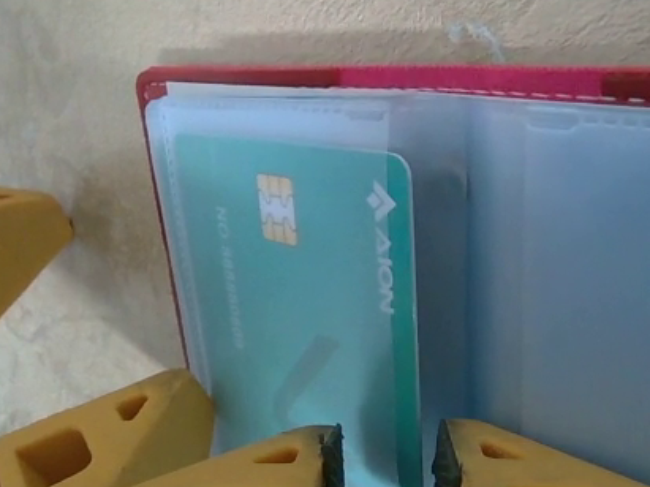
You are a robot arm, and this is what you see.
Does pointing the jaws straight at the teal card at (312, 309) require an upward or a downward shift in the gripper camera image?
up
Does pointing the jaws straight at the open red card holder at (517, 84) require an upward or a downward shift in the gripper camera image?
up
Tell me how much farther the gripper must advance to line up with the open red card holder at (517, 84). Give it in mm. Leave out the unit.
11
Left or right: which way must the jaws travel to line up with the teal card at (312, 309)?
left
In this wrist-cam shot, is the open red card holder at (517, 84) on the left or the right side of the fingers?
right
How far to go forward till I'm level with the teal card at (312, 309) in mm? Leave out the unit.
13
